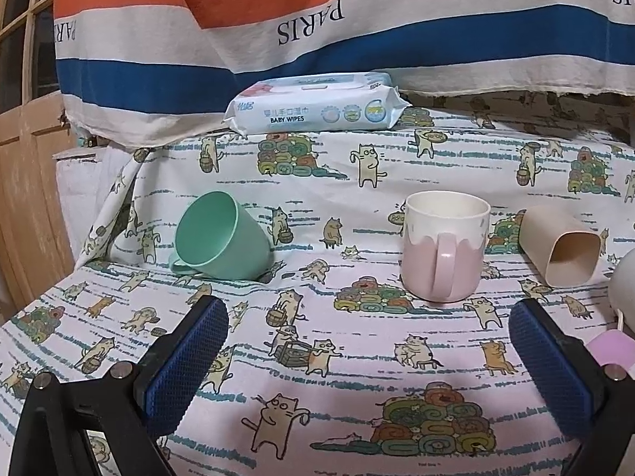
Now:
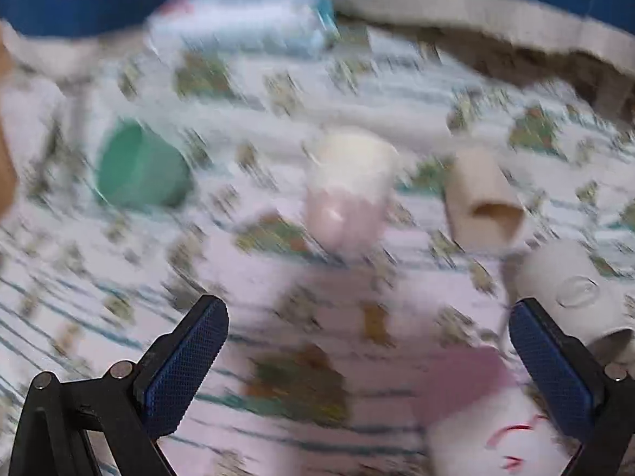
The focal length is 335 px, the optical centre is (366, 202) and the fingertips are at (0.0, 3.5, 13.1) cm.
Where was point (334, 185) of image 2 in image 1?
[436, 231]
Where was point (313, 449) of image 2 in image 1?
out of view
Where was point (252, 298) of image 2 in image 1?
[364, 349]
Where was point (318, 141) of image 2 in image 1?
[406, 208]
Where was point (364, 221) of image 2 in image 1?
[467, 264]
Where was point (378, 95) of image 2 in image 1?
[454, 161]
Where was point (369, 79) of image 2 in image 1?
[444, 147]
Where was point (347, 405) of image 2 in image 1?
[490, 431]
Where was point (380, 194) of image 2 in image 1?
[477, 240]
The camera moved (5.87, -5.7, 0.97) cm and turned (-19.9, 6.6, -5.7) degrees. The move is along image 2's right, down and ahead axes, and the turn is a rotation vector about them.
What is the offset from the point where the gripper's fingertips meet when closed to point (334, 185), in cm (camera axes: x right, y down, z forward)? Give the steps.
Same point in image 1: (436, 231)
Lens distortion: small
Without the rotation = (436, 231) rotated by (19.9, -6.6, 5.7) degrees = (400, 118)
Parallax in y = 118 - 185 = -67 px
Pixels from centre = 118 - 202 = -84 px
Depth = (focal length × move down - pixels from centre × move ahead) / parallax = (335 × (-5.7) - (-84) × 0.97) / (-67) = (-1909.5 - (-81.48)) / (-67) = -1828.02 / (-67) = 27.3 cm
Right of the camera = (x - centre x) × depth / focal length = (334 - 366) × 27.3 / 335 = -2.6 cm
Down from the camera = (y - centre y) × depth / focal length = (185 - 202) × 27.3 / 335 = -1.4 cm
Offset = (right, down, depth) - fingertips = (-2.6, -1.4, 27.3) - (0.0, 3.5, 13.1) = (-2.6, -4.9, 14.2) cm
Between the fingers? no
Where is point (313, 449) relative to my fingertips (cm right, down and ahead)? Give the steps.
Same point in image 1: out of view, so can't triangulate
Depth by eye ≈ 17.3 cm
Right of the camera ≈ -3.5 cm
Down from the camera ≈ 16.2 cm
Offset = (right, down, depth) - fingertips = (-3.5, 16.2, 17.3) - (0.0, 3.5, 13.1) = (-3.5, 12.7, 4.2) cm
Between the fingers? no
